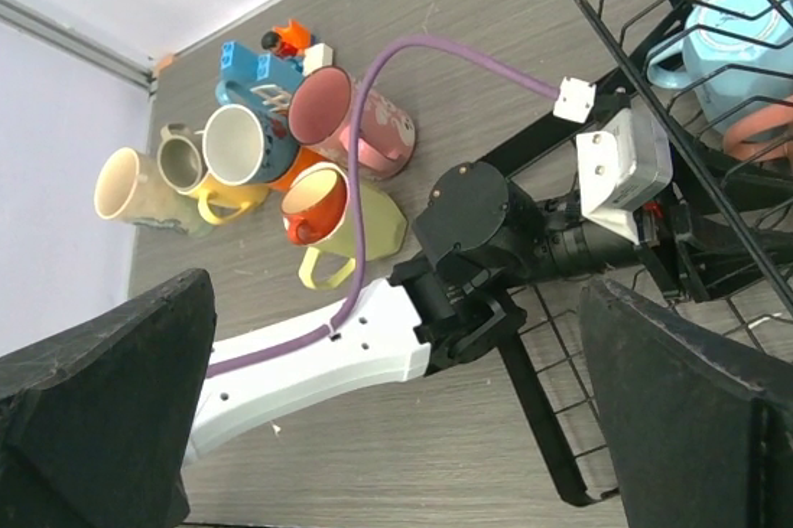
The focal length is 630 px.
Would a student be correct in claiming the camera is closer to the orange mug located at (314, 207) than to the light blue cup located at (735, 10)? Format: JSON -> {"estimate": "no"}
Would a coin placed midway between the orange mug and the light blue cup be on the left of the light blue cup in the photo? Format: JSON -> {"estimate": "yes"}
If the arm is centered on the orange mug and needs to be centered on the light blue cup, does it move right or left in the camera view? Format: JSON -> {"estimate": "right"}
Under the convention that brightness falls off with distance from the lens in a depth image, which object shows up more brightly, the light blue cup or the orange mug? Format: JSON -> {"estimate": "the light blue cup"}
